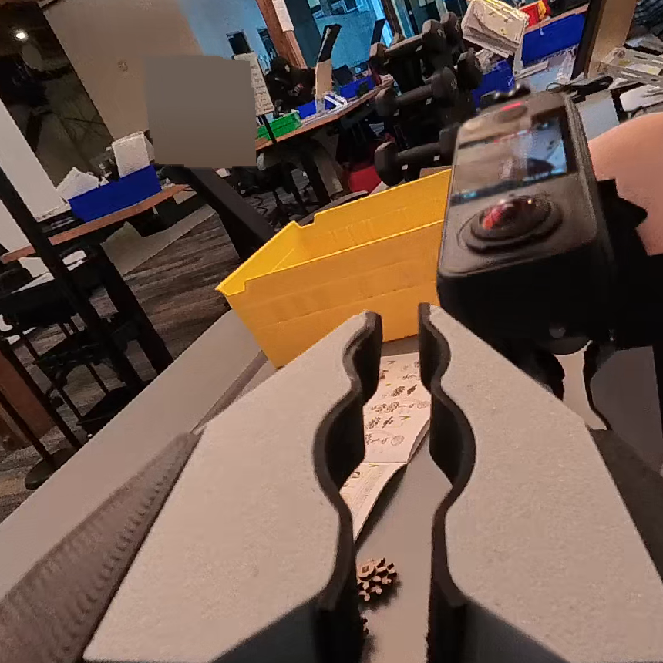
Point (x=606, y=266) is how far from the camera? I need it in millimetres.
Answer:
Around 143 millimetres
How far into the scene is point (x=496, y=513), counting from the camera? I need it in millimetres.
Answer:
Around 78 millimetres
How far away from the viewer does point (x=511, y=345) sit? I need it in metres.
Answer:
Around 0.229 metres
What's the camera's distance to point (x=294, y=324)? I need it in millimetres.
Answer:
Around 622 millimetres
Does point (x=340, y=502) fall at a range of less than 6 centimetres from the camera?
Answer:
No
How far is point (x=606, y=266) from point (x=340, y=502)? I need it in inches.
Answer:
Around 3.8 inches
